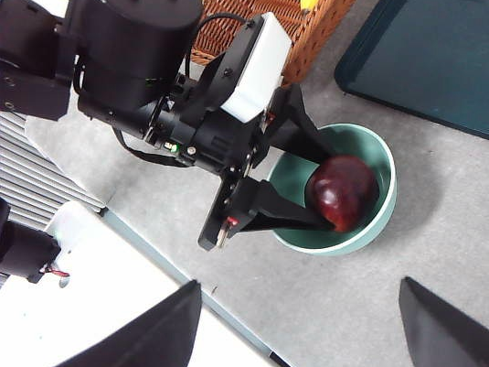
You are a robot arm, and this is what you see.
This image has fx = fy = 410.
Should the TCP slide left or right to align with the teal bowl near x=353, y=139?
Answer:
right
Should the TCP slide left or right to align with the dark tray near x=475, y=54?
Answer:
right
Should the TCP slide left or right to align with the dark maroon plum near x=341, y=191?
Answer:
right
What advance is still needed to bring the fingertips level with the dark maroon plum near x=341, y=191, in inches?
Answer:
7.1in
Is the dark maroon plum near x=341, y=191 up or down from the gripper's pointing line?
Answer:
down
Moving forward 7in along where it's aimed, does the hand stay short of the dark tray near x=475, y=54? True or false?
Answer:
true
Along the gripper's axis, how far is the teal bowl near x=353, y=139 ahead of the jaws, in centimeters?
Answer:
23.4cm
